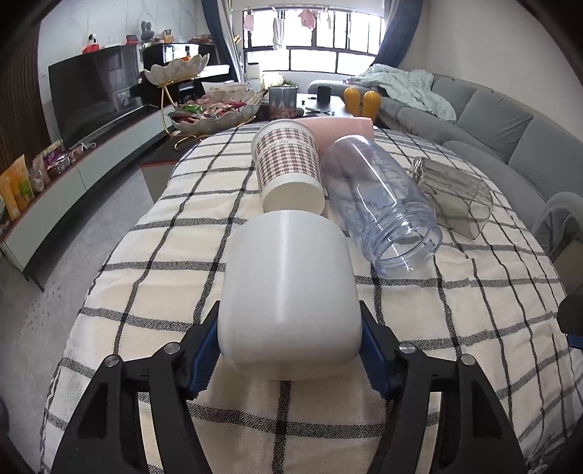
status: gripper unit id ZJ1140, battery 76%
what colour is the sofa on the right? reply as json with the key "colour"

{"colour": "grey"}

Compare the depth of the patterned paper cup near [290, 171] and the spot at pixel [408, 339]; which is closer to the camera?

spot at pixel [408, 339]

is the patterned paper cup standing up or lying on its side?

it's lying on its side.

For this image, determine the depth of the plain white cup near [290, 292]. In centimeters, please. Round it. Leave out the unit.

8

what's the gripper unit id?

it's ZJ1140

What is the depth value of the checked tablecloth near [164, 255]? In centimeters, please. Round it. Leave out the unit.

17

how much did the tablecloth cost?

can't tell from the photo

